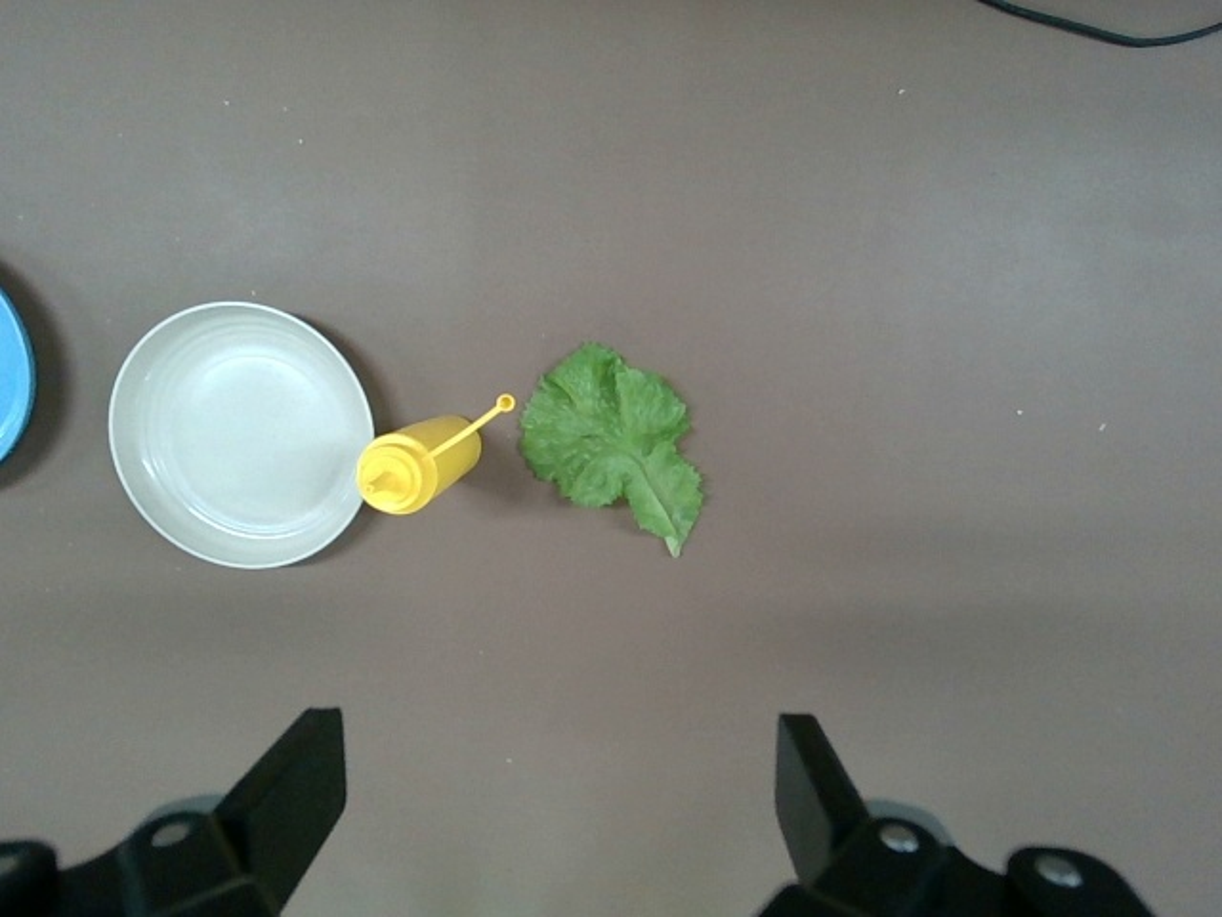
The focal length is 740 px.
Let's figure out how wide the lettuce leaf is. Report lengths in centimetres. Answer in JSON. Answer: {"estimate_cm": 14.0}
